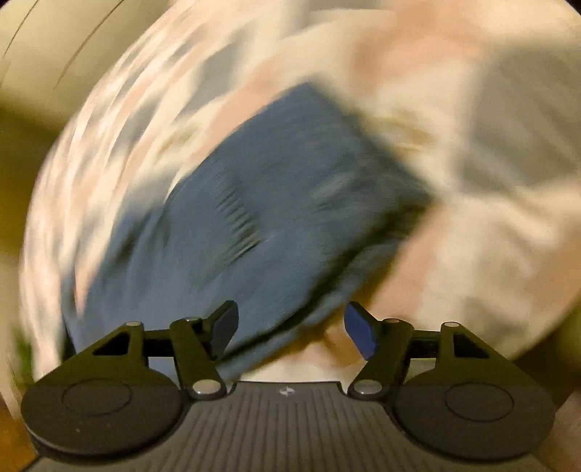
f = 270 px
Answer this for the image: the bedsheet seen at (472, 182) closer to the camera than the jeans seen at (272, 218)? Yep.
In this image, is point (280, 203) over 29 centimetres away from the camera? Nope.
Quick one: point (238, 112) nearer the lens than point (462, 271)? Nope.
Does point (256, 174) appear deeper in the image than point (90, 380)? Yep.
Depth order question: does point (477, 110) come after point (118, 85) going away from the camera? Nope.
what is distance between point (280, 203) and point (90, 380)
Answer in cm. A rough figure will do. Spell it out. Twenty centimetres.
